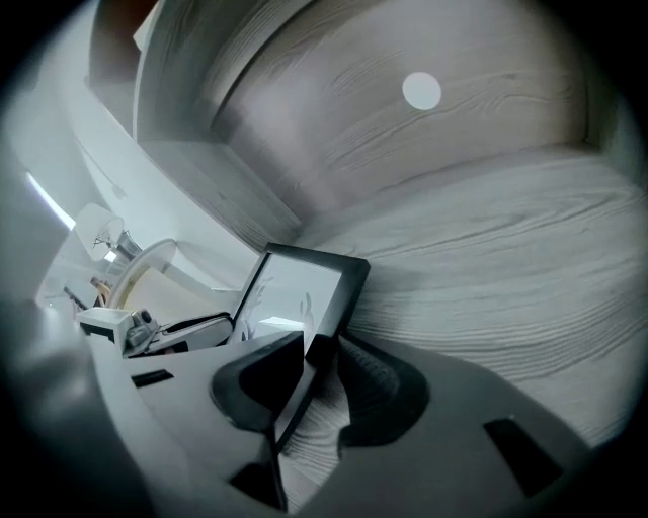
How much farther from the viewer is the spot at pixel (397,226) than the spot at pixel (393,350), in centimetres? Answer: 10.4
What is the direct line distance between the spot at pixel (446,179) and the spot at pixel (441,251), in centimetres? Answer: 12.4
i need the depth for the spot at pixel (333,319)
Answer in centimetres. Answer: 11.4
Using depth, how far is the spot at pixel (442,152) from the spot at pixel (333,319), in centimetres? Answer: 26.1
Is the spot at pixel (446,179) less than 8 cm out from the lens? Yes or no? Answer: No.
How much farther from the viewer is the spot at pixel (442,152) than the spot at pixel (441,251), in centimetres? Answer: 3.9
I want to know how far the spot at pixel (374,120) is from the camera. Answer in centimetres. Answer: 16.3
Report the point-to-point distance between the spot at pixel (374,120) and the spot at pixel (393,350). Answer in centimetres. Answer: 25.4
